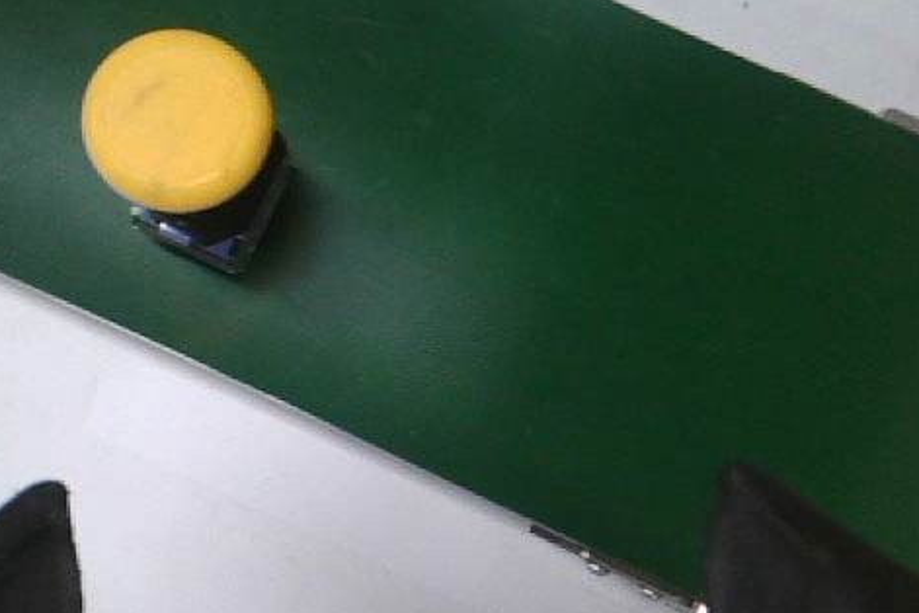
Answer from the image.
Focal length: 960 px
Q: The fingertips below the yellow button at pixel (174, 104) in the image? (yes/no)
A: Yes.
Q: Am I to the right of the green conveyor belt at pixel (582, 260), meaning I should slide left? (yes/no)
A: No.
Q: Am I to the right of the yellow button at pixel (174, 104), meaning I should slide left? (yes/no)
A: Yes.
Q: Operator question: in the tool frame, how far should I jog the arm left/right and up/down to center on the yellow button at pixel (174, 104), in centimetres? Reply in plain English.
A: The in-plane displacement from the gripper axis to the yellow button at pixel (174, 104) amounts to 4.8 cm left and 3.6 cm up.
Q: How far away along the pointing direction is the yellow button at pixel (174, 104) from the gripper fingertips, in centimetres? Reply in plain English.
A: Only counting the approach direction, the yellow button at pixel (174, 104) is forward of the fingertip plane by 10.3 cm.
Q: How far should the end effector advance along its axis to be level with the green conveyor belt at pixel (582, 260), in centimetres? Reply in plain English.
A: The along-axis distance from the fingertips to the green conveyor belt at pixel (582, 260) works out to 15.7 cm.
